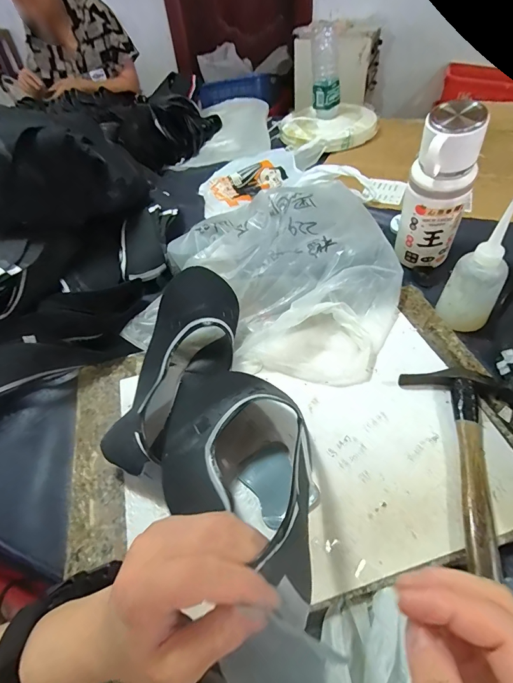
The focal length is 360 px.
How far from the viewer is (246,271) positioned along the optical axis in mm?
497

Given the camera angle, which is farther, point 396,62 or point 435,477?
point 396,62

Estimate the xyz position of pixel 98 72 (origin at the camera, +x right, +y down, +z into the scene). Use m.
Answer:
(-0.578, -0.985, 1.323)

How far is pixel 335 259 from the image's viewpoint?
50.4cm

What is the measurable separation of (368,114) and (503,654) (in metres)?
1.05

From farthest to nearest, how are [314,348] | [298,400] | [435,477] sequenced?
[314,348]
[298,400]
[435,477]

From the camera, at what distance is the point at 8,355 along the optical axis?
43.8cm

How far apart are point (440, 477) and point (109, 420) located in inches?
14.50

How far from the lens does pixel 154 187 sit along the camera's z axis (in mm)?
714

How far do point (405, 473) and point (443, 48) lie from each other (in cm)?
228.2

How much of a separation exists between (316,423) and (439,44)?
226.2 cm

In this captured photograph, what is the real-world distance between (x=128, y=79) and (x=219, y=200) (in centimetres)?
108.5

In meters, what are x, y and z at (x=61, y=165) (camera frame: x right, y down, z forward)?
(-0.264, -0.238, 0.489)

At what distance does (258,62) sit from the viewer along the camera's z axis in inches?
87.14

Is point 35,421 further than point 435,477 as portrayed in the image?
Yes

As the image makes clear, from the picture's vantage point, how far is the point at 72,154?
489 millimetres

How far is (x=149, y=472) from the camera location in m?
0.36

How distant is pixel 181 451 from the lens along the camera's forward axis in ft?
1.14

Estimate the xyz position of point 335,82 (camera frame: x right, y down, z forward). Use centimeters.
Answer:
(18.6, -60.9, 85.2)

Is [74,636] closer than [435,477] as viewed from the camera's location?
Yes

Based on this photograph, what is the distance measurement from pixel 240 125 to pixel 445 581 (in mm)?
1043

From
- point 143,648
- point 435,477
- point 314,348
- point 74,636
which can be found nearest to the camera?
point 143,648

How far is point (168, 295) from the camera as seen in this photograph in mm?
466
